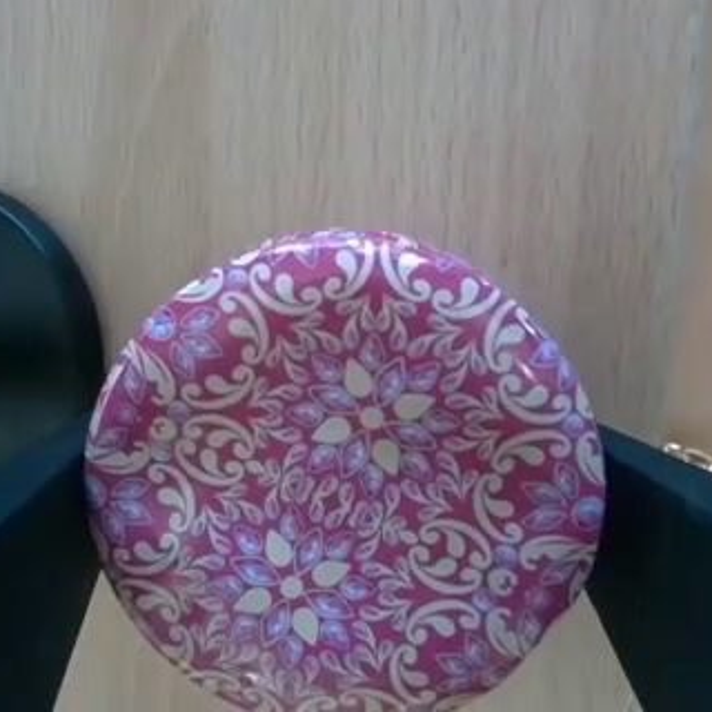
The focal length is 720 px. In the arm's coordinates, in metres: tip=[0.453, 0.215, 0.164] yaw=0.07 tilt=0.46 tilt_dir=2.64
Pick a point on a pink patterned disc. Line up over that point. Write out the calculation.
Pink patterned disc: at (341, 466)
Where the gripper would land: (331, 444)
Gap right in the picture ~ 0.008 m
Gap up in the picture ~ 0.004 m
Picture right, in the arm's axes = (cos(yaw), sin(yaw)) = (cos(0.07), sin(0.07)) = (0.998, 0.070)
Picture up, in the arm's axes = (-sin(yaw), cos(yaw)) = (-0.070, 0.998)
Move = gap right * picture right + gap up * picture up = 0.008 * (0.998, 0.070) + 0.004 * (-0.070, 0.998) = (0.008, 0.005) m
New position = tip + move = (0.453, 0.215) + (0.008, 0.005) = (0.461, 0.220) m
Distance to move = sqrt(0.008**2 + 0.005**2) = 0.009 m
Lined up before moving (within 0.02 m)? 0.009 < 0.02, so yes
